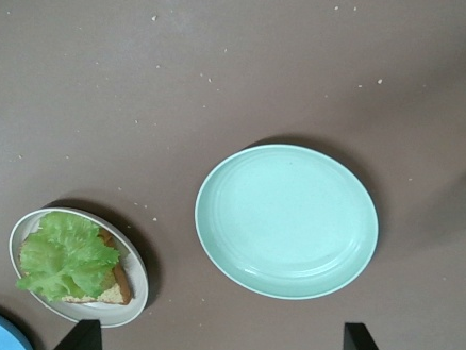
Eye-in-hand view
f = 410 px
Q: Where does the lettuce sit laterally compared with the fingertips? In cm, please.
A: Left 23.3 cm
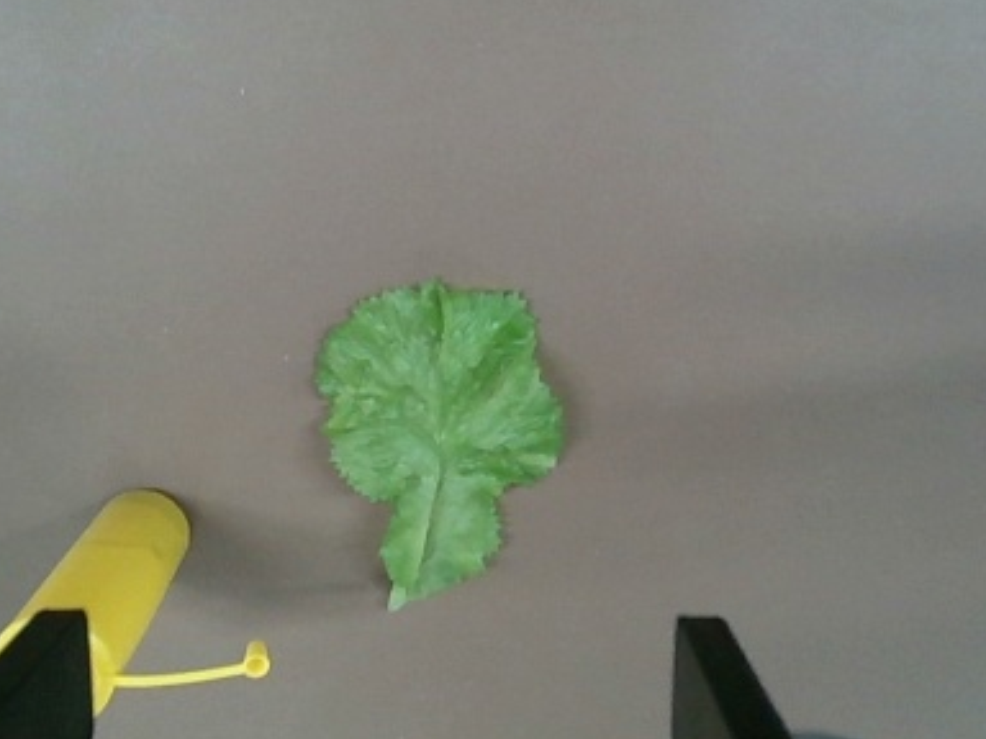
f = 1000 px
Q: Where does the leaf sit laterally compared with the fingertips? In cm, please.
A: Right 0.6 cm
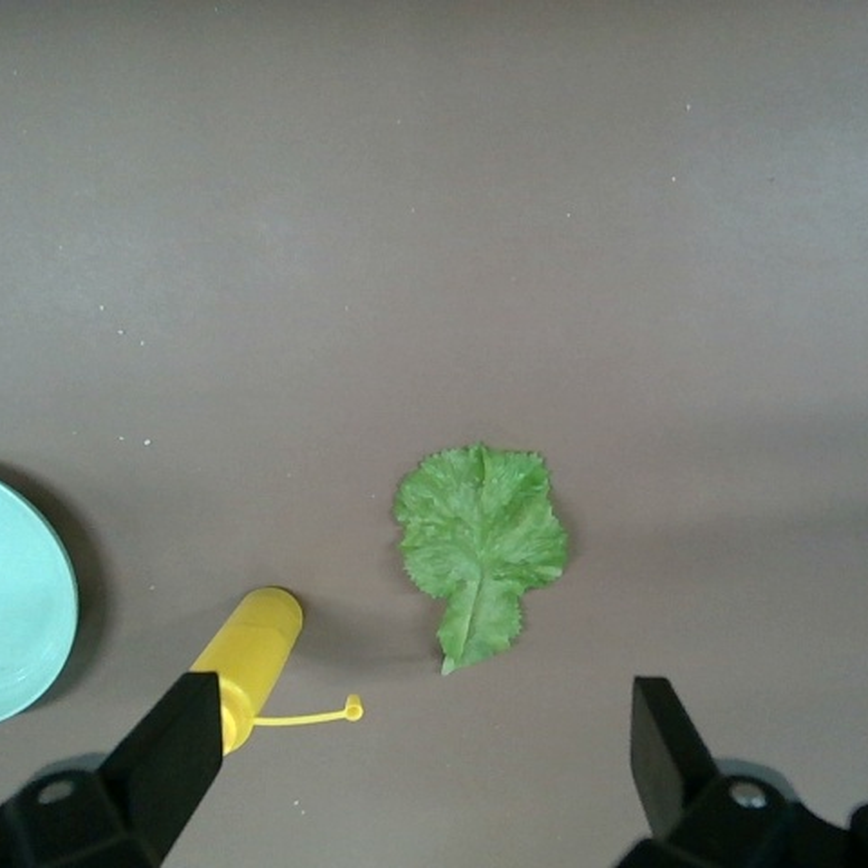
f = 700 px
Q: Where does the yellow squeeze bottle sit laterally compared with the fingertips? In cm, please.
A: Left 12.5 cm
